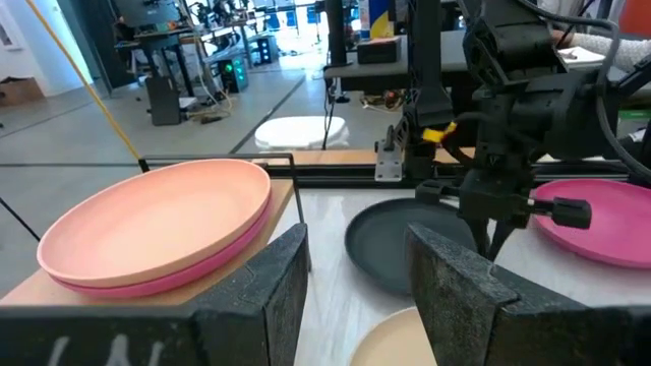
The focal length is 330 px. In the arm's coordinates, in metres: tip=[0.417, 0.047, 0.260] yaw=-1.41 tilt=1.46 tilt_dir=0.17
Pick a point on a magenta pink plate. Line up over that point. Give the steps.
Magenta pink plate: pixel (220, 253)
Going straight down, the gripper lands: below the image
Gap right in the image ≈ -0.103 m
Gap up in the image ≈ 0.113 m
Image right, in the arm's axes = (cos(yaw), sin(yaw)) = (cos(-1.41), sin(-1.41)) = (0.160, -0.987)
Image up, in the arm's axes = (-sin(yaw), cos(yaw)) = (0.987, 0.160)
Move = gap right × image right + gap up × image up = -0.103 × (0.160, -0.987) + 0.113 × (0.987, 0.160) = (0.095, 0.120) m
Goal = tip + move = (0.417, 0.047) + (0.095, 0.120) = (0.512, 0.167) m
Distance to move = √(0.095² + 0.120²) = 0.153 m
Lined up to begin with (within 0.02 m)? 0.153 ≥ 0.02, so no
